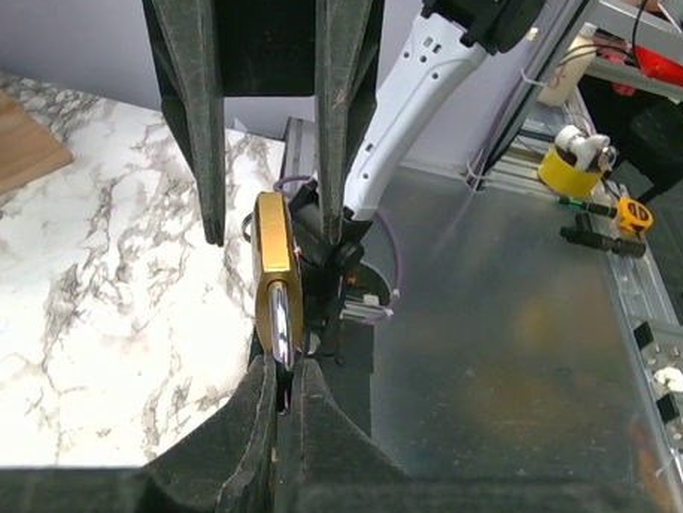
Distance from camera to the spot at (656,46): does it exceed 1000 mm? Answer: no
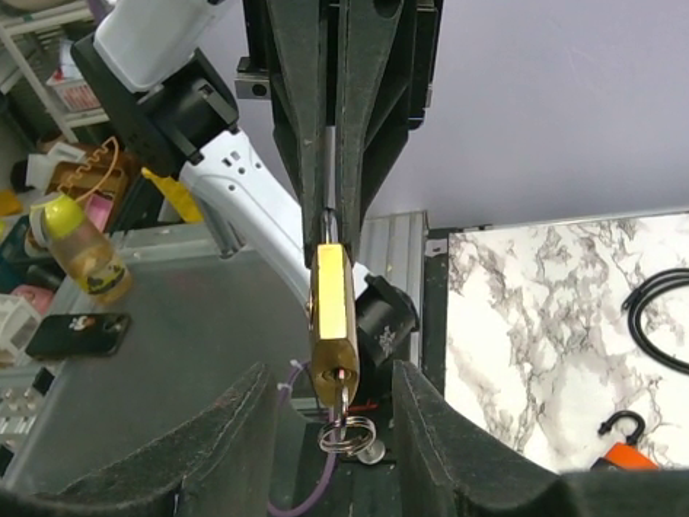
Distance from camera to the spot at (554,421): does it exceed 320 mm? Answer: yes
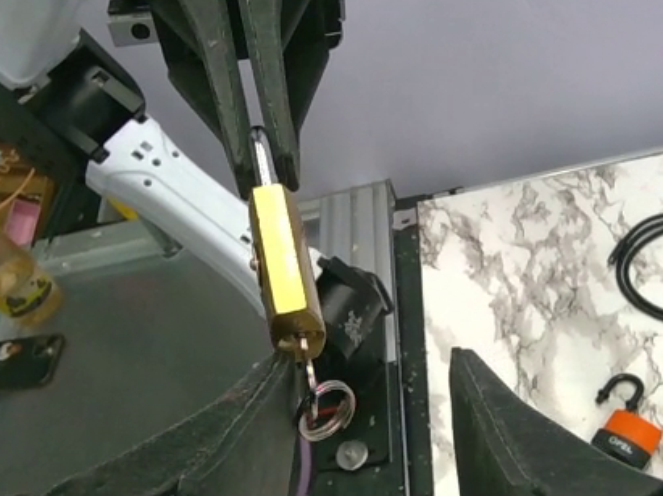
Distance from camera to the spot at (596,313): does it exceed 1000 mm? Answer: no
